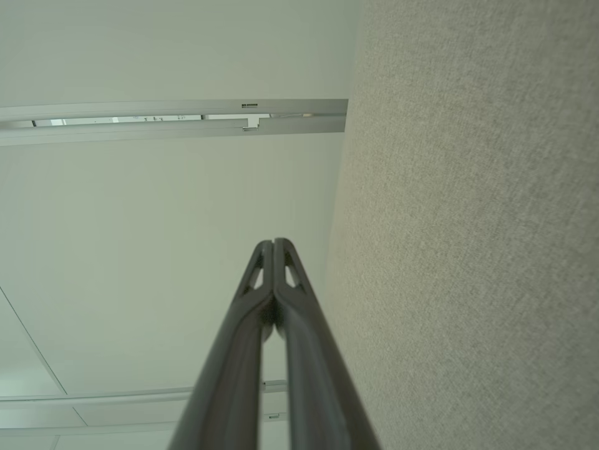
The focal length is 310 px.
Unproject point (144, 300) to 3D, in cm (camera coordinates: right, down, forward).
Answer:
(-43.6, 21.4, 83.0)

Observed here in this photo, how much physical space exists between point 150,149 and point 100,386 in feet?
2.820

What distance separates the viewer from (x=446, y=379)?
0.712ft

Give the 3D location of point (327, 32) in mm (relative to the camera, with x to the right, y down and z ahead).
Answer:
(57, -385, 617)

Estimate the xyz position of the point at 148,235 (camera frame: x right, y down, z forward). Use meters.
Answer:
(-0.379, 0.028, 0.744)

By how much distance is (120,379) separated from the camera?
0.969 meters

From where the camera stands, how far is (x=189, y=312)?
34.62 inches

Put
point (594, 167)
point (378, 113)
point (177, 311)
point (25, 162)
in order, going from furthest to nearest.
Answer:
point (177, 311)
point (25, 162)
point (378, 113)
point (594, 167)

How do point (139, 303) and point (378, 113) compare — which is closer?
point (378, 113)

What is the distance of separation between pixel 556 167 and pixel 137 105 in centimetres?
68.4

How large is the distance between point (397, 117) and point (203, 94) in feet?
1.654

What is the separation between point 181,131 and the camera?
648mm

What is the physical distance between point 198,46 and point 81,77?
250 millimetres

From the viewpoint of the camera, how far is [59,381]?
0.931m

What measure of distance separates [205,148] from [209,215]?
0.168m

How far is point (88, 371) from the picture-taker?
928 millimetres

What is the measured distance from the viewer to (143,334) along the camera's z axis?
0.887 metres

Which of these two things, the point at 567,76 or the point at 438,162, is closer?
the point at 567,76

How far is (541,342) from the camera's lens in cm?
14.8

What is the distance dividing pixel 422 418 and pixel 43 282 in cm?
92.4

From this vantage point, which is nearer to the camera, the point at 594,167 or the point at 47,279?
the point at 594,167

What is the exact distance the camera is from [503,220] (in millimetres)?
162

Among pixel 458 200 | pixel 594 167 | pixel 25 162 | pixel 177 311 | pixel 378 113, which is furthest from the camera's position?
pixel 177 311
